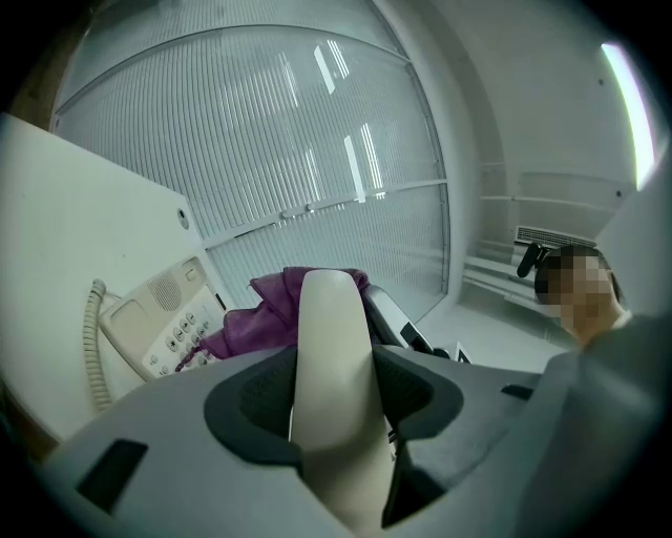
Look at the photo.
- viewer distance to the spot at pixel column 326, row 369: 7.9 centimeters.
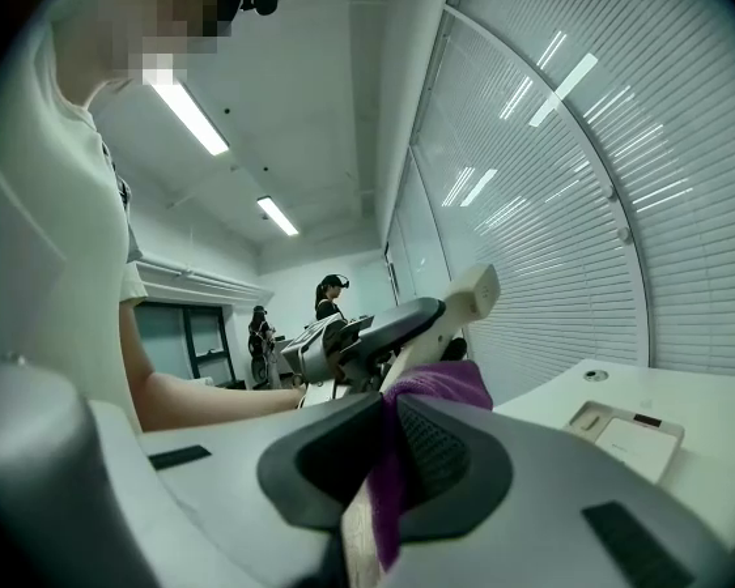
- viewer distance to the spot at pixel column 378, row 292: 463.7 centimeters.
